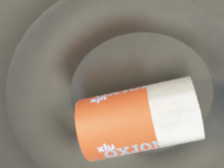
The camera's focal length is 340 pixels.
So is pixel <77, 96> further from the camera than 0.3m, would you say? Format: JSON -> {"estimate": false}
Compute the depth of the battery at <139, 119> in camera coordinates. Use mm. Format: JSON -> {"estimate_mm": 166}
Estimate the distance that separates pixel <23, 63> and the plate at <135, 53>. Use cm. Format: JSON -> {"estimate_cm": 5.7}
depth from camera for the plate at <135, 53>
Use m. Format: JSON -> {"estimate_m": 0.181}
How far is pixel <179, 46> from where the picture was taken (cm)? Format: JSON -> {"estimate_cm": 17.8}
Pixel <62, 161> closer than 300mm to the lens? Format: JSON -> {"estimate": true}
